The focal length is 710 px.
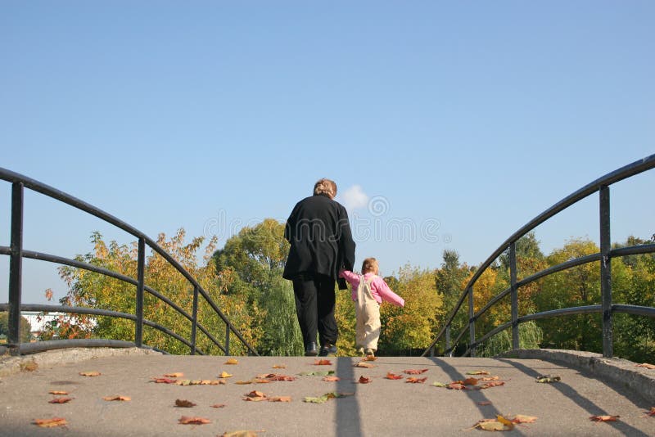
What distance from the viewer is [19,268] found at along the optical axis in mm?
4441

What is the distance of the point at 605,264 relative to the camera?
183 inches

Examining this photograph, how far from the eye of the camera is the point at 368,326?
9133mm

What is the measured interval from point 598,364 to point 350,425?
2.02 metres

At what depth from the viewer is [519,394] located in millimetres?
4188

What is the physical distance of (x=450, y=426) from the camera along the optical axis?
3373 millimetres

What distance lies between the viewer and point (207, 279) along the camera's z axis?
34750 mm

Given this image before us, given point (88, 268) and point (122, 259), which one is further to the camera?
point (122, 259)

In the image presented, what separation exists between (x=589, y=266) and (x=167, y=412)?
56.2 metres

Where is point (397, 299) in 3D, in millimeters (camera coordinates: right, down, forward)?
(912, 1051, 9266)

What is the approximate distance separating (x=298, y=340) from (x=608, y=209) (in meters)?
46.1

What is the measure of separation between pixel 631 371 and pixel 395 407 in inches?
55.4

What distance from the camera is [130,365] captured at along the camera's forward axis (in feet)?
18.0

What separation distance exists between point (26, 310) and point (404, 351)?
71350 mm

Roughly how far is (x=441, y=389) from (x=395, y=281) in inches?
2823

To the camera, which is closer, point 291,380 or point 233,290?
point 291,380

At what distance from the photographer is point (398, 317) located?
223 feet

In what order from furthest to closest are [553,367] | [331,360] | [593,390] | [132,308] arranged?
[132,308]
[331,360]
[553,367]
[593,390]

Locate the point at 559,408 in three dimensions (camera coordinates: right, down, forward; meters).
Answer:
(1.22, 1.00, 3.73)

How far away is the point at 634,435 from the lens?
3139 mm

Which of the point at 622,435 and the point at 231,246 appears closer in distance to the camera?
the point at 622,435

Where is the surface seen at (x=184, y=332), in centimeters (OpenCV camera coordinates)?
(-614, 491, 3055)

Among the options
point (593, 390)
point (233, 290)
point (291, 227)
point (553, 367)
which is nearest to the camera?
point (593, 390)
